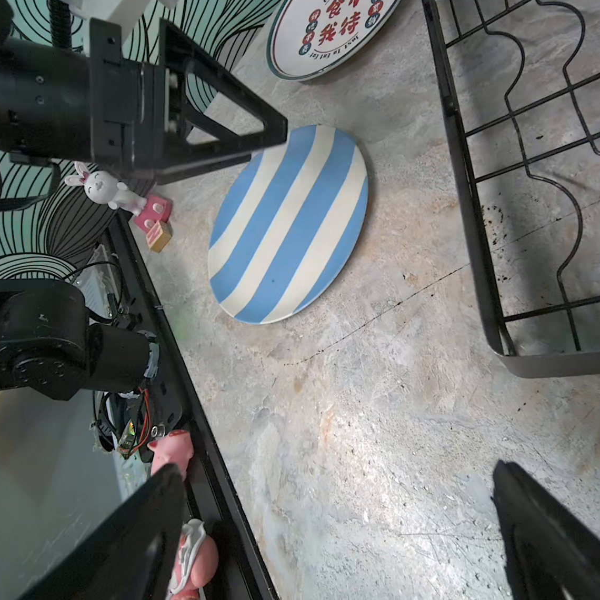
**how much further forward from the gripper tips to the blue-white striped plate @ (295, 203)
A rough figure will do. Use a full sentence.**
The blue-white striped plate @ (295, 203) lies ahead of the gripper tips, along the gripper axis, by 29 cm.

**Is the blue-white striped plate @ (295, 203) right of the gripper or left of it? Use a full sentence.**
Horizontally, the blue-white striped plate @ (295, 203) is offset from the gripper to the left.

